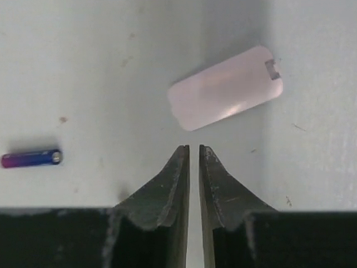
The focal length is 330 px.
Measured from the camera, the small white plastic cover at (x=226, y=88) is 174 mm away.
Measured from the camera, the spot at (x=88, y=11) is 190 mm away.
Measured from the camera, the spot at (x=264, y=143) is 174 mm away.
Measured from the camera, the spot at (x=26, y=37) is 207 mm away.
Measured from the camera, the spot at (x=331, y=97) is 158 mm away.
